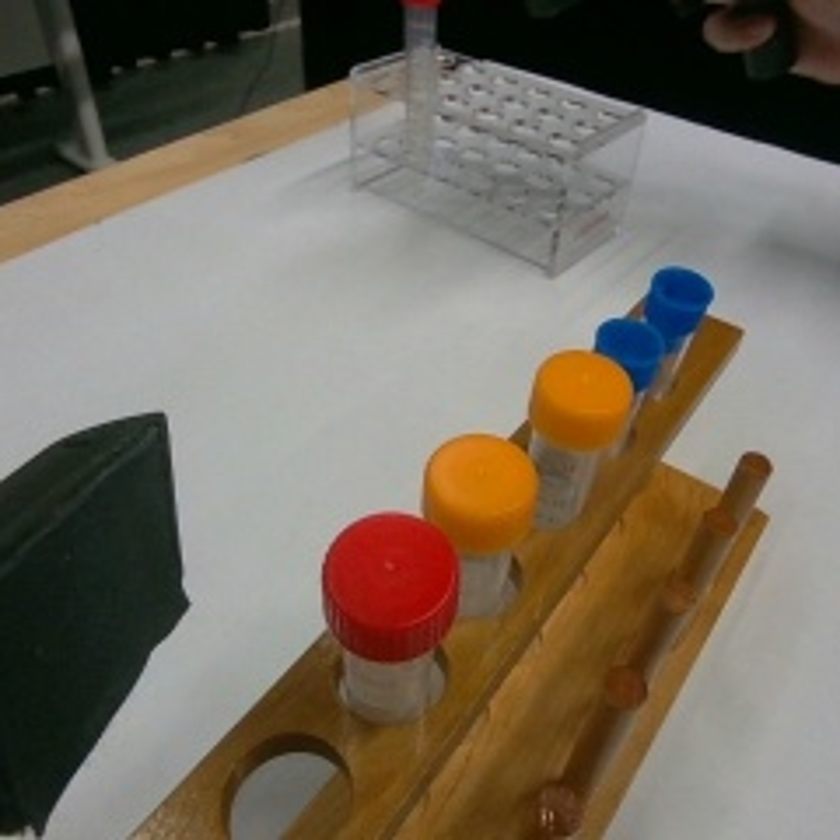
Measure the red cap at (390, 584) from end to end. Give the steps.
Actual size ≈ 2.2 cm
Opposite edges: (390, 512), (390, 659)
Size in pixels = 659 − 512 = 147 px
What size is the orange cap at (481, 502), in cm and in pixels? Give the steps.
Actual size ≈ 2.2 cm
Opposite edges: (481, 435), (481, 551)
Size in pixels = 551 − 435 = 116 px
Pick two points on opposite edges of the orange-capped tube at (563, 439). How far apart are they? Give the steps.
Actual size ≈ 1.8 cm
Opposite edges: (530, 439), (614, 439)
Size in pixels = 614 − 530 = 84 px
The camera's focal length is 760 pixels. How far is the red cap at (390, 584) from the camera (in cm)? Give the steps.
Depth = focal length × actual size ÷ size in pixels = 760 × 2.2 ÷ 147 = 11.4 cm
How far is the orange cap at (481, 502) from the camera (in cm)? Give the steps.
Depth = focal length × actual size ÷ size in pixels = 760 × 2.2 ÷ 116 = 14.4 cm
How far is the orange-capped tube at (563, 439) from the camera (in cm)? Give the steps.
Depth = focal length × actual size ÷ size in pixels = 760 × 1.8 ÷ 84 = 16.3 cm
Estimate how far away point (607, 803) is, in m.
0.20
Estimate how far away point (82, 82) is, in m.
1.68
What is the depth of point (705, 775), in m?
0.23
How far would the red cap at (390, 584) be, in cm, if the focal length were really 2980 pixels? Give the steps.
Depth = focal length × actual size ÷ size in pixels = 2980 × 2.2 ÷ 147 = 44.6 cm
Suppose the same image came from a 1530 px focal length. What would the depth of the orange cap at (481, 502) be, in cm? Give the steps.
Depth = focal length × actual size ÷ size in pixels = 1530 × 2.2 ÷ 116 = 29.0 cm
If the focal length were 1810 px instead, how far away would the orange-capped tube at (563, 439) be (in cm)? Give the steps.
Depth = focal length × actual size ÷ size in pixels = 1810 × 1.8 ÷ 84 = 38.8 cm
